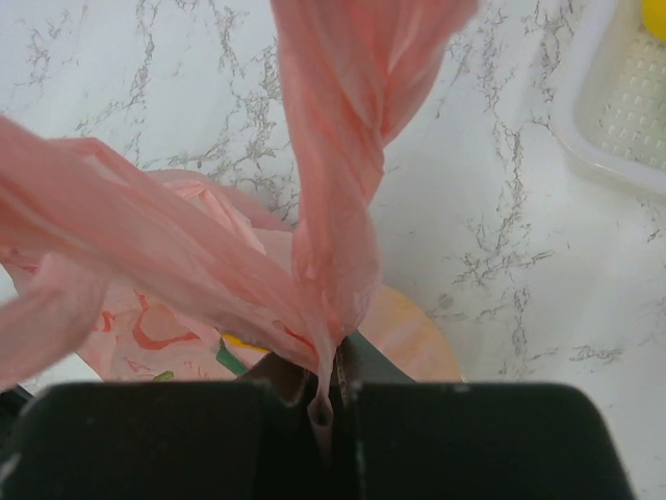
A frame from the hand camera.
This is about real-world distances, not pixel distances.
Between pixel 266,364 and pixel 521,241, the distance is thirty-two centimetres.
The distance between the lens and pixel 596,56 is twenty-seven centimetres.
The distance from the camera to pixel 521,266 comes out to thirty-four centimetres.
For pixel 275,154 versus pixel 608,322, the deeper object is pixel 275,154.
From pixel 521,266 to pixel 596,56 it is sixteen centimetres.
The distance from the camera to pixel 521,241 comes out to thirty-five centimetres.
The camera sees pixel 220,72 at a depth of forty-four centimetres.
